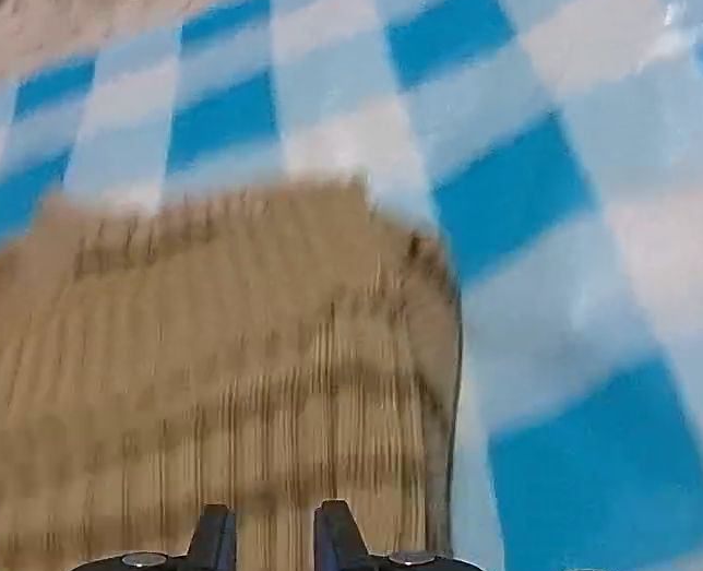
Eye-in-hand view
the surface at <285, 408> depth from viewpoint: 21.8 cm.
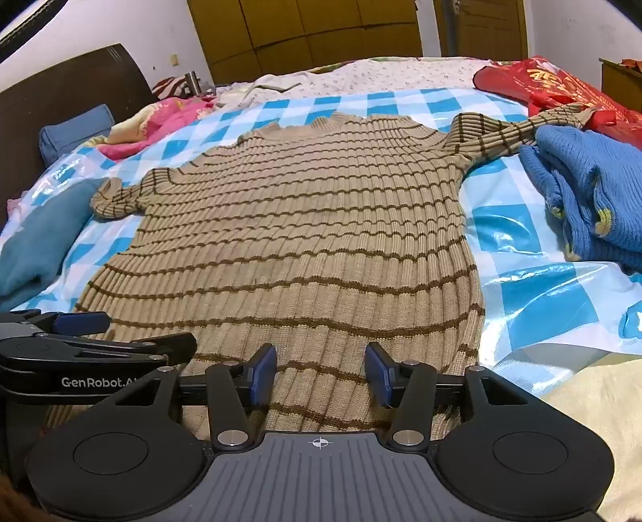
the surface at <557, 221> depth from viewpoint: 19.6 cm.
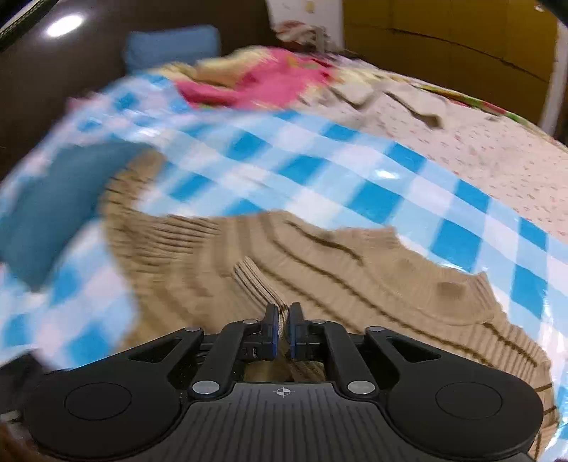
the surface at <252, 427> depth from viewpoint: 4.3 cm.
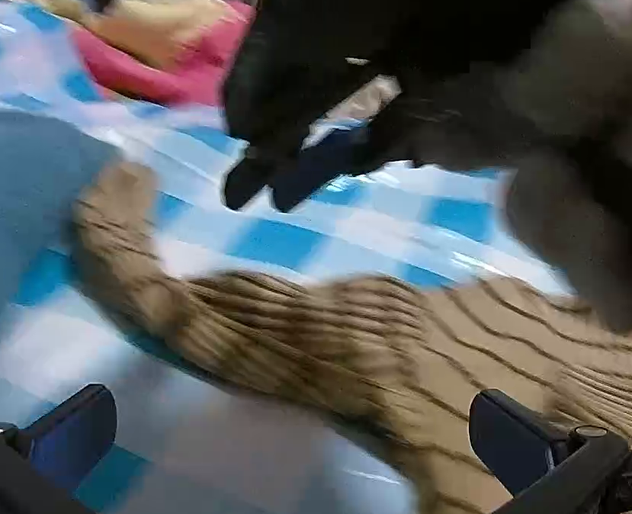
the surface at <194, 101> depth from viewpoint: 70.2 cm.
